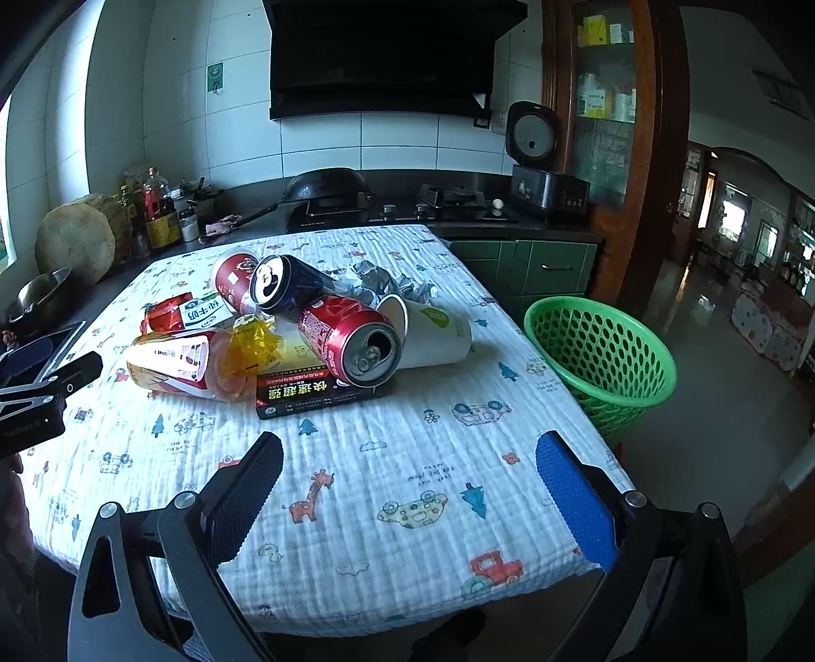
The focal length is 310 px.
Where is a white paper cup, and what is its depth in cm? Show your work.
Pixel: (433, 331)
Opposite edges: (421, 304), (428, 366)
Size in pixels = √((428 − 421)² + (366 − 304)²) = 62 px
True size ≈ 5.9 cm
Distance from the camera = focal length × true size / size in pixels = 310 × 5.9 / 62 = 29.5 cm
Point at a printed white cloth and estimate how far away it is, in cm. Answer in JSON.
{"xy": [408, 484], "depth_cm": 22.2}
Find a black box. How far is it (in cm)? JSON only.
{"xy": [306, 395], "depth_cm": 26.7}
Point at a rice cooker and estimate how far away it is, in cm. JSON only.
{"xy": [535, 138], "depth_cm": 106.2}
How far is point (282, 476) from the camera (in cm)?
22.1
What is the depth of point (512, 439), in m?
0.26
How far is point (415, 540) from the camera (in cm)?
18.5
